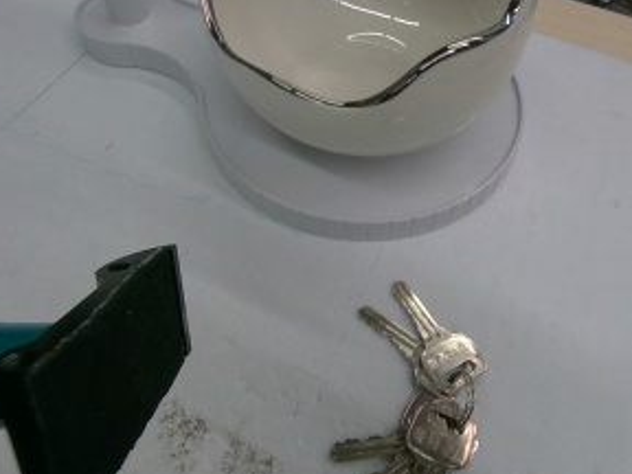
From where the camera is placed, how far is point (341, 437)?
17.6 centimetres

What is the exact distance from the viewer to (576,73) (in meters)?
0.275

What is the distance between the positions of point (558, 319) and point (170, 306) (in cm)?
17.2

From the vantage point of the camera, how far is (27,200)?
0.233m

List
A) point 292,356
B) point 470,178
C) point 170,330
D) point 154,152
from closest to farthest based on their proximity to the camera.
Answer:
point 170,330 → point 292,356 → point 470,178 → point 154,152

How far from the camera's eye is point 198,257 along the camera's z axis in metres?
0.217

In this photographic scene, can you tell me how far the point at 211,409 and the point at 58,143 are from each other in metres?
0.157

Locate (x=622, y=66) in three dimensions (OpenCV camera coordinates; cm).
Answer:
(18.9, -10.5, 27.9)

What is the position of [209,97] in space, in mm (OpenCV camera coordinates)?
(-53, -70, 247)

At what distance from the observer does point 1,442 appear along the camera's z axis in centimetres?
18.0

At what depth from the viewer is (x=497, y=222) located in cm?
22.3

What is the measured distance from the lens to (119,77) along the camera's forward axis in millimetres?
272

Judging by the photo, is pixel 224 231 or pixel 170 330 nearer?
pixel 170 330

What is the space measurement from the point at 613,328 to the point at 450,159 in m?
0.105

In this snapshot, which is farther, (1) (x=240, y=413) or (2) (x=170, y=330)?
(1) (x=240, y=413)

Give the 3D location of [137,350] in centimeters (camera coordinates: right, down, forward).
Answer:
(-2.8, 1.8, 7.8)

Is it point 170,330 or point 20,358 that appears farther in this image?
point 170,330

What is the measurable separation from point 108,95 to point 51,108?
0.093 ft

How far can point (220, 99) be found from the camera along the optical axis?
0.804ft

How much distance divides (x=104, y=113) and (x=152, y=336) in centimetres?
21.2

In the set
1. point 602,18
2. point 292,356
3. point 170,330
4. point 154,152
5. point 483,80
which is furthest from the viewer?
point 602,18

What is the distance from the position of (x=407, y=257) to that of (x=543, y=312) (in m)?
0.064

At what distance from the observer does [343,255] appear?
8.49 inches
